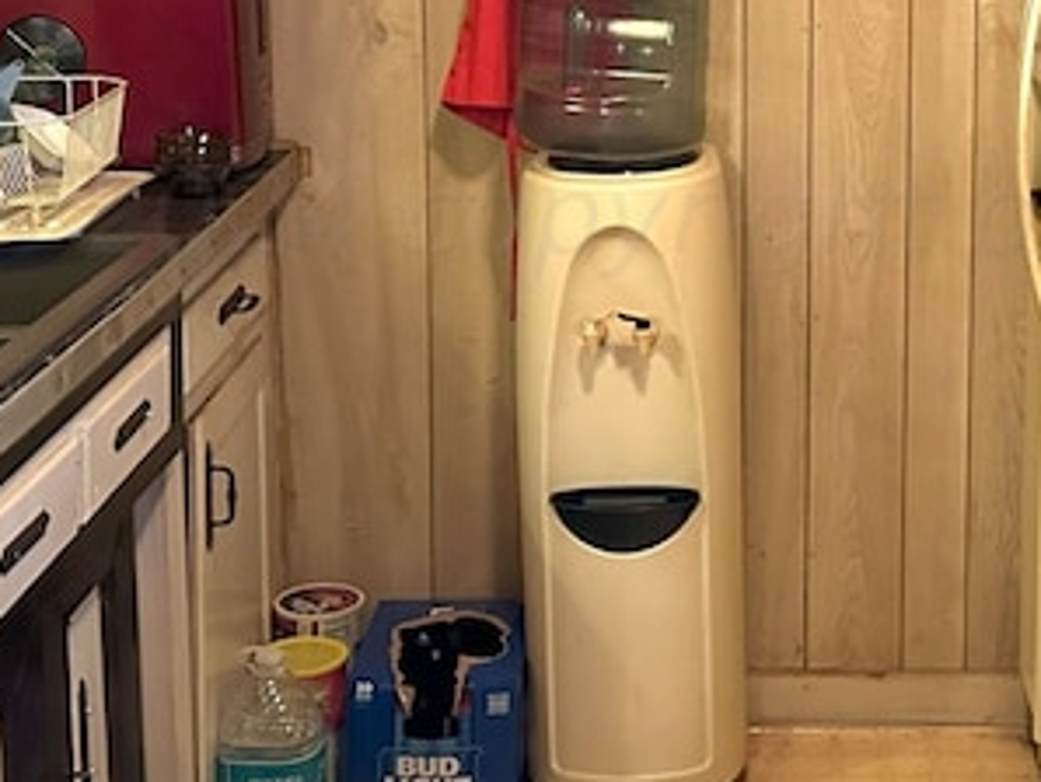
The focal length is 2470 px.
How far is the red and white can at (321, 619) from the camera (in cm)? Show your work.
Endpoints: (272, 613), (367, 613)
Actual size: about 13.9 cm
Size in the image = 367 - 272 = 95 px
Distance = focal length * actual size / size in the image = 2470 * 13.9 / 95 = 361.4 cm
